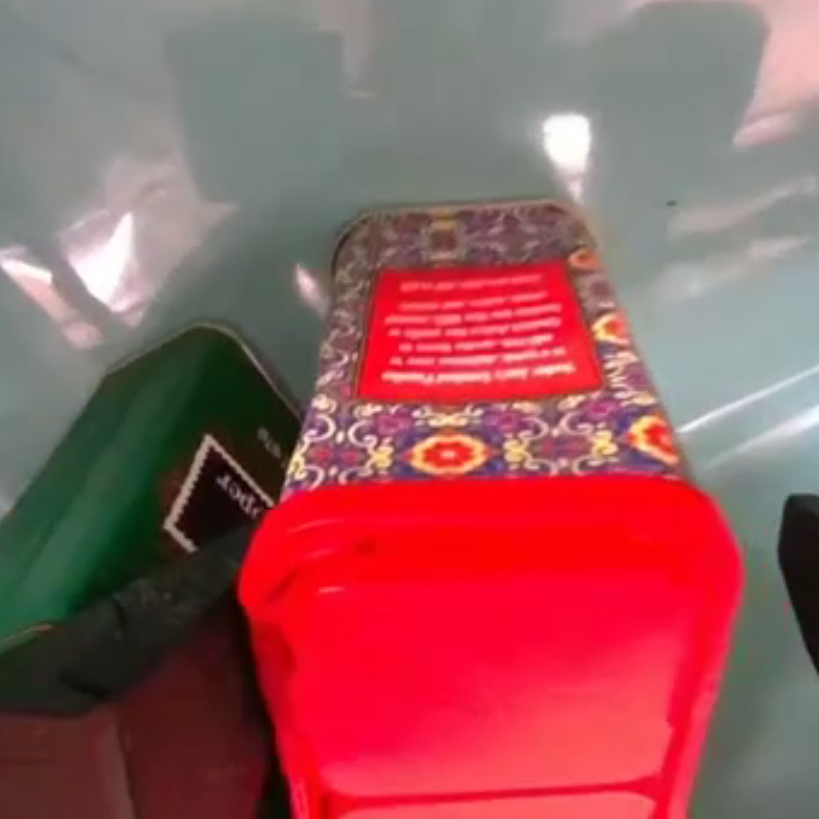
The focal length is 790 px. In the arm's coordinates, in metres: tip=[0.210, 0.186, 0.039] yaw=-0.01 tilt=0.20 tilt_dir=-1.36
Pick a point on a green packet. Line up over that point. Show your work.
Green packet: pixel (114, 518)
Spot straight below the gripper: (552, 527)
Offset right in the picture ≈ -0.056 m
Offset up in the picture ≈ 0.008 m
Picture right, in the arm's axes = (cos(yaw), sin(yaw)) = (cos(-0.01), sin(-0.01)) = (1.000, -0.010)
Picture up, in the arm's axes = (-sin(yaw), cos(yaw)) = (0.010, 1.000)
Move = offset right · picture right + offset up · picture up = -0.056 · (1.000, -0.010) + 0.008 · (0.010, 1.000) = (-0.056, 0.009) m
New position = tip + move = (0.210, 0.186) + (-0.056, 0.009) = (0.154, 0.195) m
Distance to move = √((-0.056)² + 0.009²) = 0.057 m
Lined up before the move (within 0.02 m)? 0.057 ≥ 0.02, so no
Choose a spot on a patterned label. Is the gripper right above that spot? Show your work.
Patterned label: pixel (479, 370)
Spot straight below the gripper: (552, 527)
Offset right in the picture ≈ -0.010 m
Offset up in the picture ≈ 0.028 m
Picture right, in the arm's axes = (cos(yaw), sin(yaw)) = (cos(-0.01), sin(-0.01)) = (1.000, -0.010)
Picture up, in the arm's axes = (-sin(yaw), cos(yaw)) = (0.010, 1.000)
Move = offset right · picture right + offset up · picture up = -0.010 · (1.000, -0.010) + 0.028 · (0.010, 1.000) = (-0.010, 0.028) m
New position = tip + move = (0.210, 0.186) + (-0.010, 0.028) = (0.200, 0.214) m
Distance to move = √((-0.010)² + 0.028²) = 0.030 m
Lined up (within 0.02 m)? 0.030 ≥ 0.02, so no
